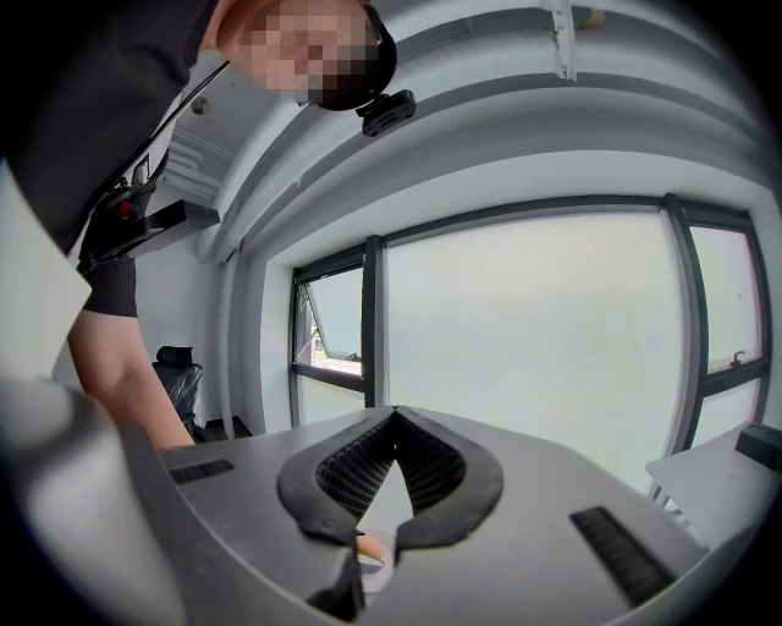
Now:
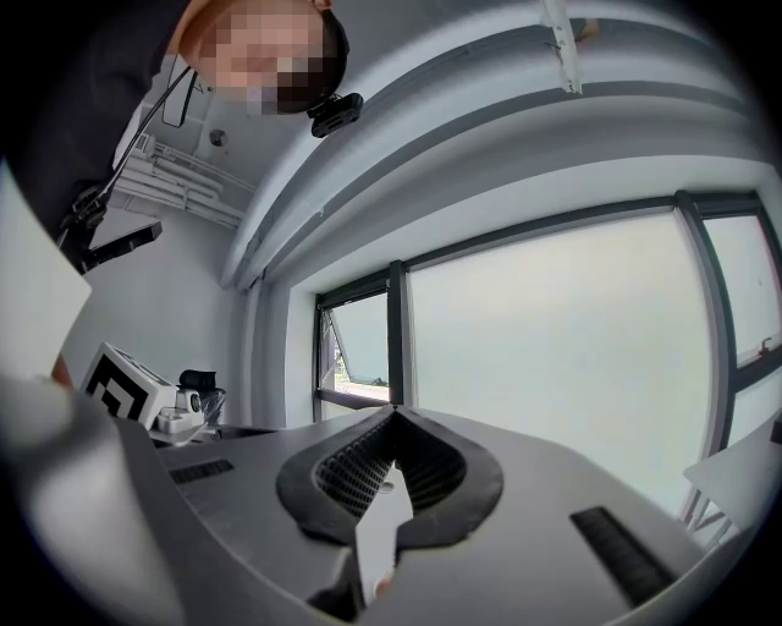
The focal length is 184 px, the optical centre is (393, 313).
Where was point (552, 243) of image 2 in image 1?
[533, 229]
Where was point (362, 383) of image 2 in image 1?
[338, 358]
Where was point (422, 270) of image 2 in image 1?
[399, 247]
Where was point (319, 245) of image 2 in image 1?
[297, 216]
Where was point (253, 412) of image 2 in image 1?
[230, 388]
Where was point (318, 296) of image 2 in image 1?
[295, 270]
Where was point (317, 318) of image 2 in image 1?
[293, 292]
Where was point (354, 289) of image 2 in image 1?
[331, 263]
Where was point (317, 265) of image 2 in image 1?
[294, 238]
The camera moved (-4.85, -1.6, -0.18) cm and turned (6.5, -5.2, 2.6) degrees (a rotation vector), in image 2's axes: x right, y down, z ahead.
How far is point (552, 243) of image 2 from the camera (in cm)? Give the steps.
Match in image 1: (533, 229)
Lens distortion: too large to triangulate
Depth ~ 65.3 cm
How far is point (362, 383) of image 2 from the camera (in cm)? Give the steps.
Match in image 1: (338, 358)
Lens distortion: small
Corrected for the turn = (338, 358) rotated by (-6.5, 5.2, -2.6) degrees = (357, 382)
Parallax in x = 357 - 362 = -5 px, too small to triangulate
Depth ~ 152.1 cm
